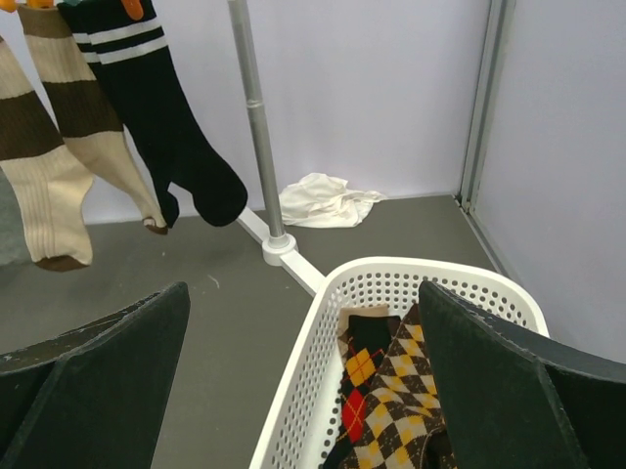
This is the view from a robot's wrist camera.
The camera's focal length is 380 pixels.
Question: How far into the scene is the spot at column 413, row 248, counting from the camera?
Answer: 63.4 cm

Question: So how far is the spot at column 413, row 248 from the spot at column 560, row 139?
Answer: 25.7 cm

Question: Report the point-to-point distance between the spot at column 115, row 434 and the spot at column 286, row 339.
Answer: 42.1 cm

Question: closer one? the spot at column 34, row 70 / the spot at column 233, row 378
Answer: The spot at column 233, row 378

Question: what is distance of the spot at column 76, row 179 to the camera
Answer: 44.3 cm

Question: Tell me if the spot at column 115, row 434 is farther away than the spot at column 286, row 339.
Answer: No

